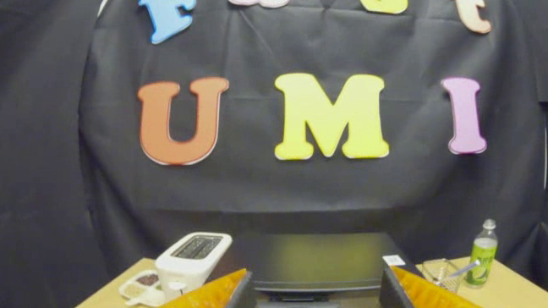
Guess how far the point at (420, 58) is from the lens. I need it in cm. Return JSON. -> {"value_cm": 83.5}
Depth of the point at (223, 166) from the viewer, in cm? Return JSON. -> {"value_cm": 81.6}
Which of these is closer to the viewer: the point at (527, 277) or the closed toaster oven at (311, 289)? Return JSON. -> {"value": "closed toaster oven at (311, 289)"}
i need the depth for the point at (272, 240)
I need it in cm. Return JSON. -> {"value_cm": 51.7}
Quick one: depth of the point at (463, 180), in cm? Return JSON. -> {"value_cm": 75.1}
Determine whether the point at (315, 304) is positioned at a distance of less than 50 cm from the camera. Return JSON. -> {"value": true}
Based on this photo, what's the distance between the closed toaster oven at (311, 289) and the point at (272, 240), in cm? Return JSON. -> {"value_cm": 20.6}
